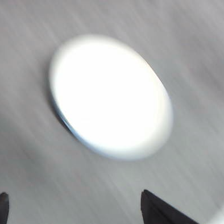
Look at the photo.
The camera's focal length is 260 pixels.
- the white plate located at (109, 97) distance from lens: 440 mm
